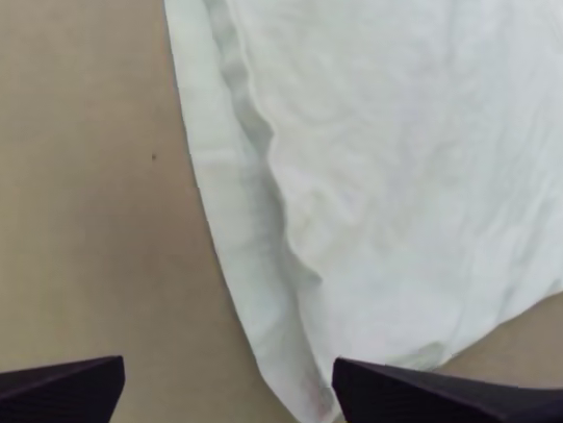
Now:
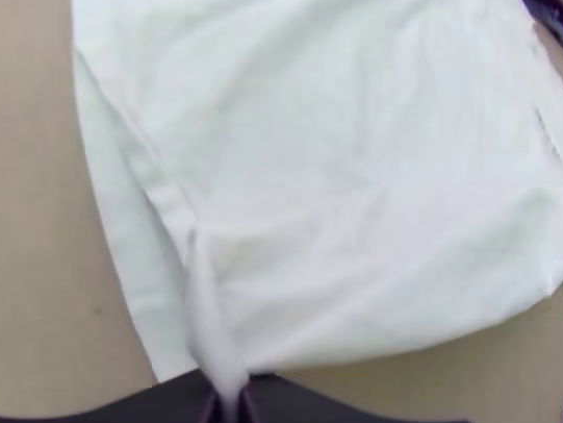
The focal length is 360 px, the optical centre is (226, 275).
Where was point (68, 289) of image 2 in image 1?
[124, 132]
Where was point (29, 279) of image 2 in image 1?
[81, 119]
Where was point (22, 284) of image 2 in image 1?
[72, 124]
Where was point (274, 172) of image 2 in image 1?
[362, 59]
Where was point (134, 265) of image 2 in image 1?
[205, 116]
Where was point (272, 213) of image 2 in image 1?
[358, 94]
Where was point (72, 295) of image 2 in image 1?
[128, 139]
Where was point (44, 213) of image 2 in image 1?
[110, 53]
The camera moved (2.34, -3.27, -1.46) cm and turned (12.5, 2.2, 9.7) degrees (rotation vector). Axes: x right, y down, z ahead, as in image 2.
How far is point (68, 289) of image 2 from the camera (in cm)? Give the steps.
Same point in image 1: (124, 132)
Lens distortion: too large to triangulate
Depth by eye ≈ 19.0 cm
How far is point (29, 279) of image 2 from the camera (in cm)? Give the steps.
Same point in image 1: (81, 119)
Lens distortion: too large to triangulate
Depth by eye ≈ 18.7 cm
